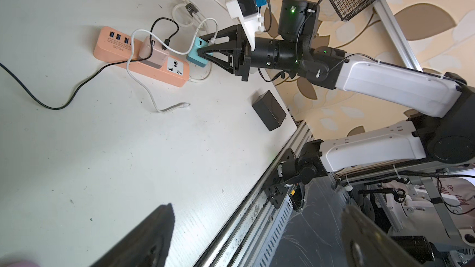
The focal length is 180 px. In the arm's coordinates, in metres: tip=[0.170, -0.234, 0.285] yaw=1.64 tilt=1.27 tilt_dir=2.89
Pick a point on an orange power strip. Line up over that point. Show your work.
Orange power strip: pixel (112, 51)
Where the gripper would land: (114, 245)
Offset right in the image ≈ -0.117 m
Offset up in the image ≈ 0.250 m
Image right, in the arm's axes = (cos(yaw), sin(yaw)) = (cos(1.64), sin(1.64)) = (-0.069, 0.998)
Image up, in the arm's axes = (-sin(yaw), cos(yaw)) = (-0.998, -0.069)
Move = offset right × image right + offset up × image up = -0.117 × (-0.069, 0.998) + 0.250 × (-0.998, -0.069) = (-0.241, -0.134) m
Goal = tip + move = (0.170, -0.234) + (-0.241, -0.134) = (-0.071, -0.368) m
Length of the move = √((-0.241)² + (-0.134)²) = 0.276 m
Lined up before moving (within 0.02 m)? 0.276 ≥ 0.02, so no
